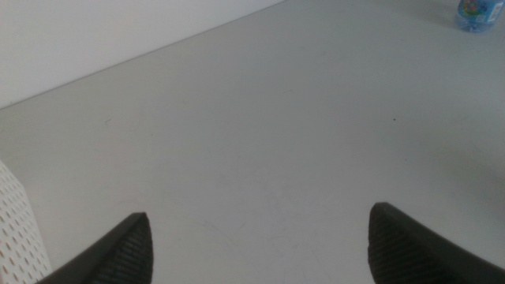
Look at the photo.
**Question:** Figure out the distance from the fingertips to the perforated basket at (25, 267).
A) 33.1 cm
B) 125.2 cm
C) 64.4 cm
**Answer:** A

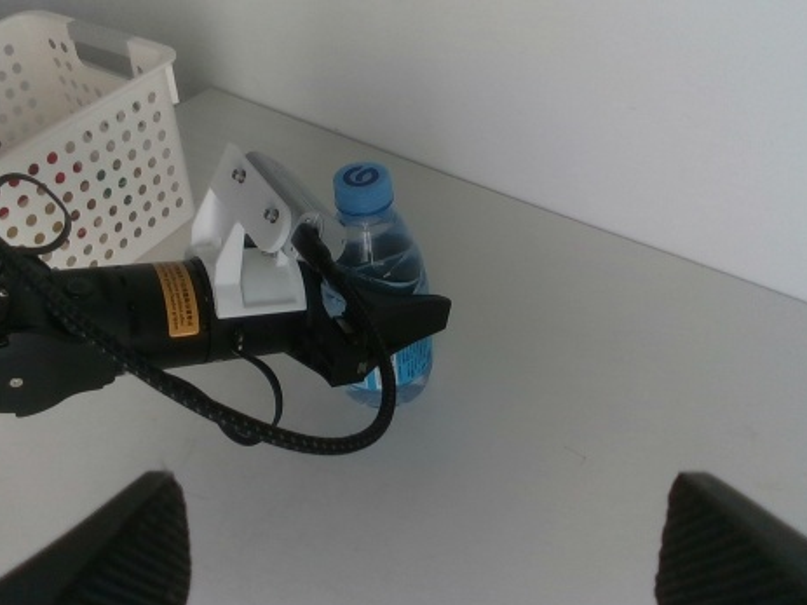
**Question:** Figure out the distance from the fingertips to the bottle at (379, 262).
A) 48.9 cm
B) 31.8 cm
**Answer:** B

